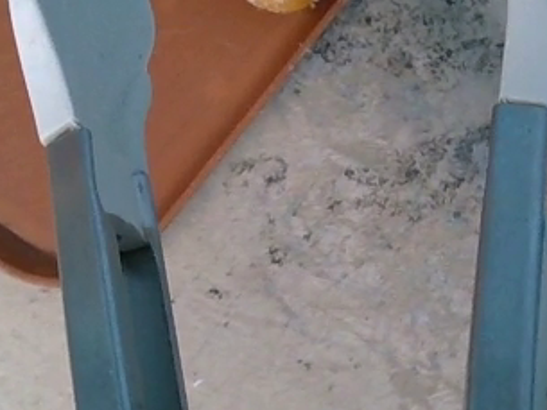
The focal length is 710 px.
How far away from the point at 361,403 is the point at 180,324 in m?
0.08

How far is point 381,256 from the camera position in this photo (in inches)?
10.57

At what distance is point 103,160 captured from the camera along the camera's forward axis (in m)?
0.10

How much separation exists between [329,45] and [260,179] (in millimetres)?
56

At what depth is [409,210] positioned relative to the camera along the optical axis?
270 mm

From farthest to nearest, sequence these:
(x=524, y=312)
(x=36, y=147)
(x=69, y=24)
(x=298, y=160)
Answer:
(x=298, y=160), (x=36, y=147), (x=69, y=24), (x=524, y=312)

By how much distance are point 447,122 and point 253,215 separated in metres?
0.08

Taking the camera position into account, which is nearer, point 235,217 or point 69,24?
point 69,24

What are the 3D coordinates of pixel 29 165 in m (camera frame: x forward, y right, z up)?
(0.239, -0.081, 0.013)

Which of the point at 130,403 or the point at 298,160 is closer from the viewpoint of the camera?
the point at 130,403

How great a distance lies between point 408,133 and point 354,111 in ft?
0.07

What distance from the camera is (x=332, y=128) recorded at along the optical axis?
10.34 inches

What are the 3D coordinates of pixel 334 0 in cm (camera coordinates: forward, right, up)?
(25.3, 2.2, 7.3)

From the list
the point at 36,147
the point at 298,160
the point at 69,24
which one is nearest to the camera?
the point at 69,24

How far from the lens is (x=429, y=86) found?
0.27 meters

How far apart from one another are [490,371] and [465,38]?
0.717ft

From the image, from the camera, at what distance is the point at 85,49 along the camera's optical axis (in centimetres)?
10.4

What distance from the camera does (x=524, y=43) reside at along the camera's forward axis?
8.7 centimetres

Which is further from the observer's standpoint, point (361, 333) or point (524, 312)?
point (361, 333)

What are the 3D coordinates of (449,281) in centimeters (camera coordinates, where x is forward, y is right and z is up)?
(27.4, 7.0, -3.1)

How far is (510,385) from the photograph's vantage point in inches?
2.95

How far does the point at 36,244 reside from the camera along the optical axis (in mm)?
241

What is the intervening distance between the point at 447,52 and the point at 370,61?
32mm
